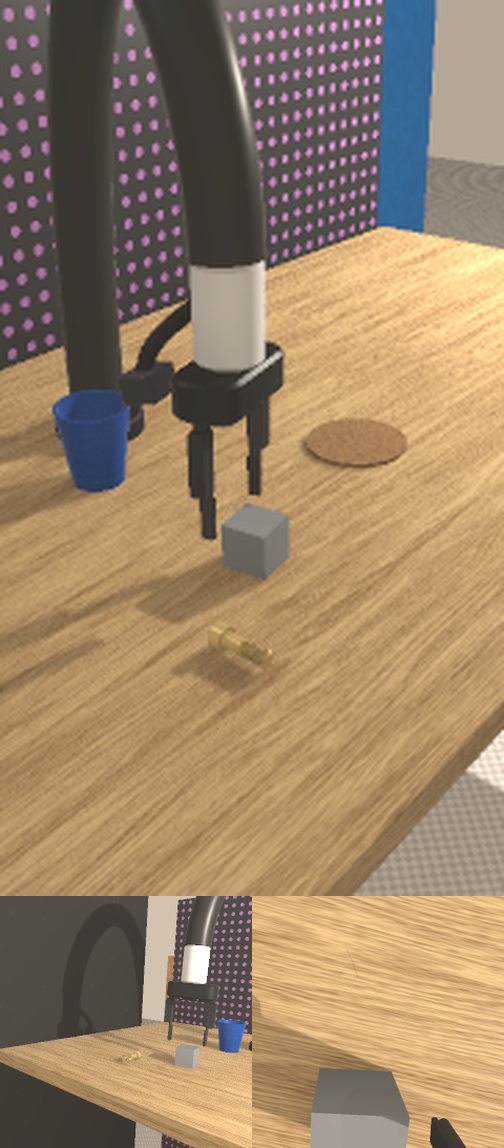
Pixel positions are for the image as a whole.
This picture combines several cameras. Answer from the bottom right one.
the block located at column 358, row 1133 distance from lens - 4.2 in
pixel column 456, row 990 distance from lens - 5.4 in
pixel column 461, row 901 distance from lens - 4.9 in
pixel column 334, row 1032 distance from lens - 5.3 in
pixel column 353, row 930 distance from lens - 4.7 in
pixel column 489, row 962 distance from lens - 5.3 in
dist the block located at column 358, row 1133 to pixel column 456, row 990 - 3.3 in
